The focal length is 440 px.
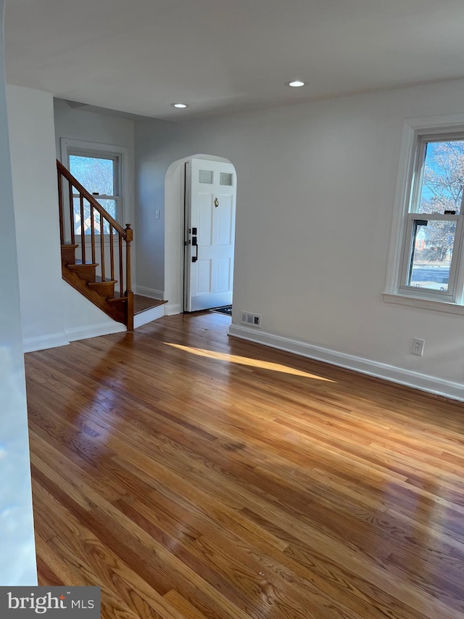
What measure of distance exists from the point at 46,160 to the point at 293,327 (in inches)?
116

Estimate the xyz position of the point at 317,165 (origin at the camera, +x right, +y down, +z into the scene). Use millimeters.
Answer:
(815, -1373, 4242)

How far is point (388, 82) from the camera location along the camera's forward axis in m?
3.47

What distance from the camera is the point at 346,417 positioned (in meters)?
3.22

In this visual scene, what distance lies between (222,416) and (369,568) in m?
1.50

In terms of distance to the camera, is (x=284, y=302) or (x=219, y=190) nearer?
(x=284, y=302)

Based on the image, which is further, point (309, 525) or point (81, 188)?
point (81, 188)

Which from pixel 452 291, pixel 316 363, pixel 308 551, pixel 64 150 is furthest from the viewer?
pixel 64 150

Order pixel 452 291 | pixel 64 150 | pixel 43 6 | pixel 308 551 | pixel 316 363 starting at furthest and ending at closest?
pixel 64 150 → pixel 316 363 → pixel 452 291 → pixel 43 6 → pixel 308 551

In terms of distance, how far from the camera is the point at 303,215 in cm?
441

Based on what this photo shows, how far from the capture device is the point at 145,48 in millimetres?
2875

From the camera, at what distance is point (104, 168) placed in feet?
20.4

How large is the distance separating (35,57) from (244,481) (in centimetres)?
317

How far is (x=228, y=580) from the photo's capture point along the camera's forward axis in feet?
5.76

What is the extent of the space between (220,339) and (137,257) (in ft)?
7.58

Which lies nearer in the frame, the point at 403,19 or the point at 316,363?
the point at 403,19

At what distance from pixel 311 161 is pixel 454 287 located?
177cm

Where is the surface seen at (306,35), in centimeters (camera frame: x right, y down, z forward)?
(43, -159, 258)

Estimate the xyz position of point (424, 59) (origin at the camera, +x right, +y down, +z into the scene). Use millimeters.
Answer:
(1258, -1634, 2898)

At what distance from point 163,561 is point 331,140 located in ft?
12.0

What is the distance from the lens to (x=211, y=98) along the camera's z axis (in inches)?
162

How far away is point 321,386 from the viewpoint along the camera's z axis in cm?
379

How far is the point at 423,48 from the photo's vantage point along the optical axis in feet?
8.89
